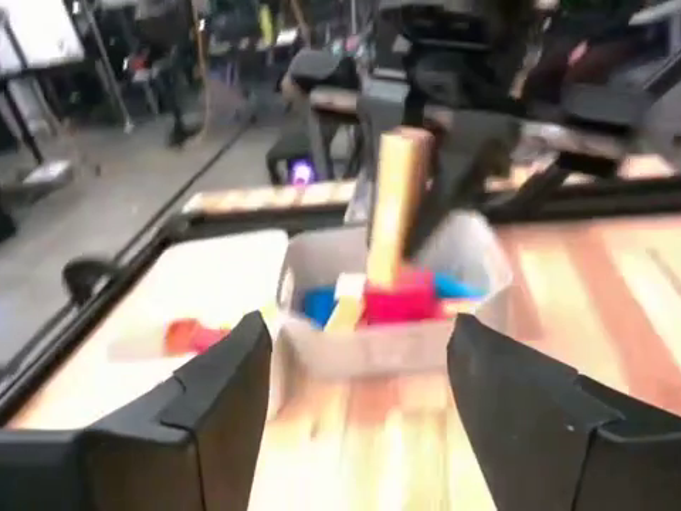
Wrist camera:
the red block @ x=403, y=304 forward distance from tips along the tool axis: 27.5 centimeters.
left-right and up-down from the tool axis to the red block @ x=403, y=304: 6.8 centimeters to the right and 12.2 centimeters down.
